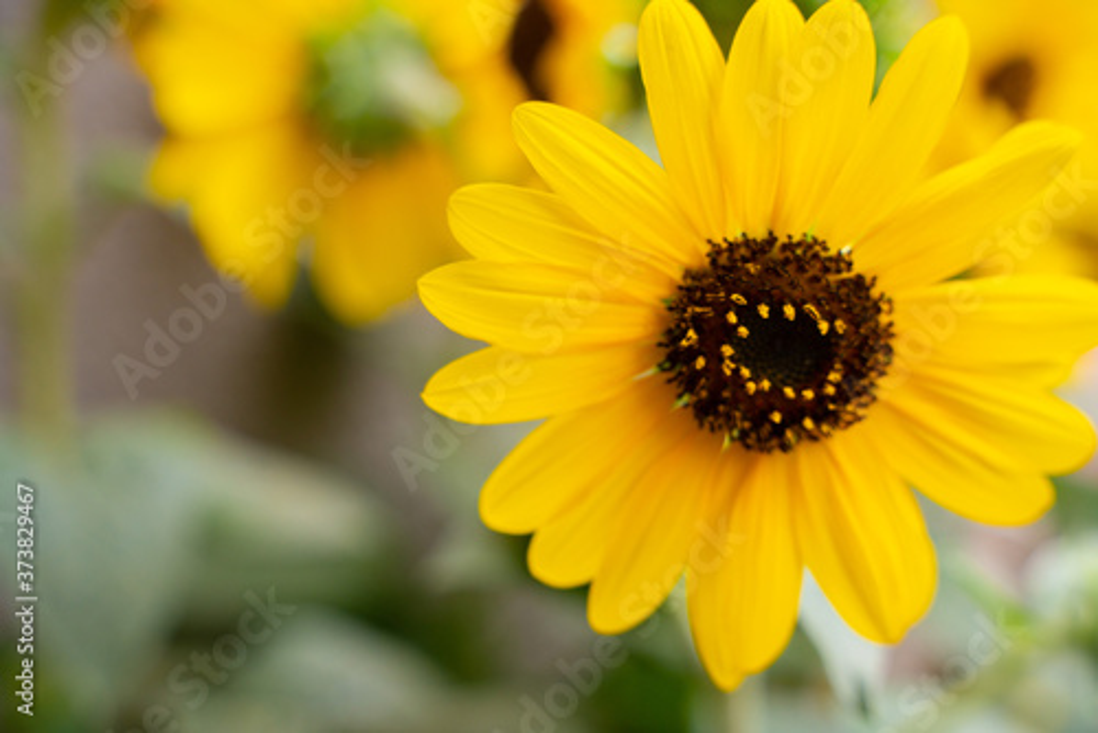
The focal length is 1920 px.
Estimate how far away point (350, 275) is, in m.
0.31
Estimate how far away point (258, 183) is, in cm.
29.9
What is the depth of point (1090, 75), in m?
0.30
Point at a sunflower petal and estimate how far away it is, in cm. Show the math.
Location: (747, 569)
Opposite edges: (730, 688), (765, 457)
Span in the image = sqrt((765 - 730)^2 + (688 - 457)^2) = 234 px
Actual span: about 2.6 cm
Distance from the camera = focal length * actual span / span in the image = 1920 * 2.6 / 234 = 21.3 cm
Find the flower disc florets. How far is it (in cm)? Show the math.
Location: (776, 341)
Opposite edges: (662, 345), (890, 339)
Span in the image = sqrt((890 - 662)^2 + (345 - 339)^2) = 228 px
Actual span: about 2.7 cm
Distance from the camera = focal length * actual span / span in the image = 1920 * 2.7 / 228 = 22.7 cm
